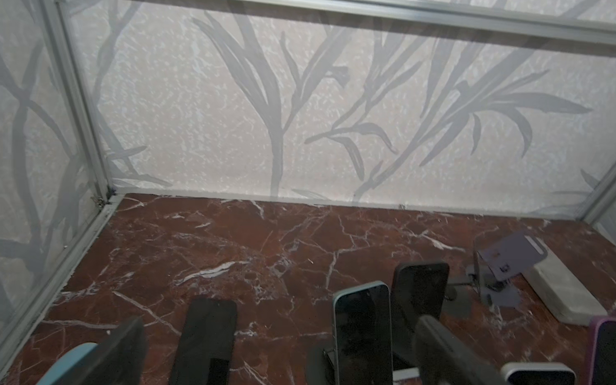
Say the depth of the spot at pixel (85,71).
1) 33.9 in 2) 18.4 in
2
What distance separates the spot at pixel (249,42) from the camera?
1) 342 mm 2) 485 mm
2
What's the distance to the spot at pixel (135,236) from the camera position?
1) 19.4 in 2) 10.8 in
1
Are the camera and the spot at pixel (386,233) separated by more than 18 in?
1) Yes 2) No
1
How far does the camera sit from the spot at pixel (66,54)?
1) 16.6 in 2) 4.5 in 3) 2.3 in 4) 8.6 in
1
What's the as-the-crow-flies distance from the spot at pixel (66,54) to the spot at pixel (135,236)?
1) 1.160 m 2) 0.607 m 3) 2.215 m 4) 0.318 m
4
